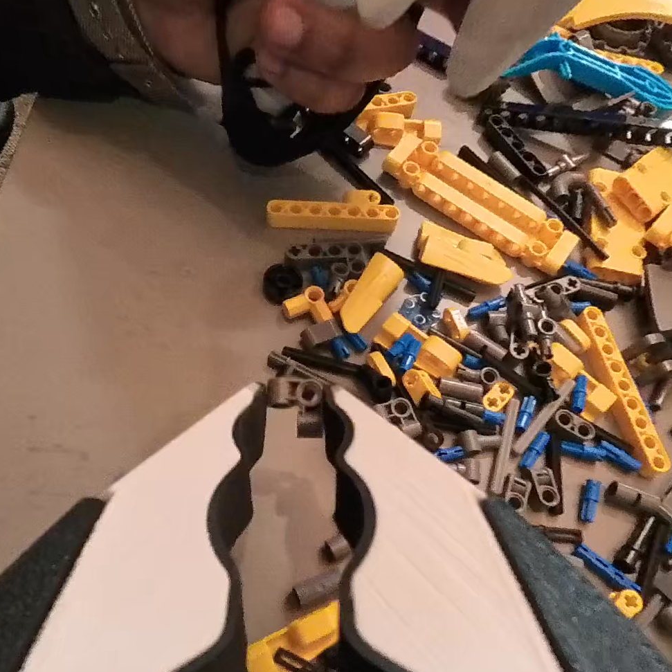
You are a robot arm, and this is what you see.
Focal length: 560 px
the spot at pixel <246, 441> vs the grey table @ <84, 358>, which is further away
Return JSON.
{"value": "grey table @ <84, 358>"}
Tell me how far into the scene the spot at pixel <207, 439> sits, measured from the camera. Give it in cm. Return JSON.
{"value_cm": 10.8}
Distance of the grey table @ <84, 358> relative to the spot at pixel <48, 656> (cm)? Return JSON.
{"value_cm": 15.5}
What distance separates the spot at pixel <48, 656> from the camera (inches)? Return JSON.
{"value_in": 2.4}
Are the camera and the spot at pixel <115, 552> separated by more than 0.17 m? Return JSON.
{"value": false}
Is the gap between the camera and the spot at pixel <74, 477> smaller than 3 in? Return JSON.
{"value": false}
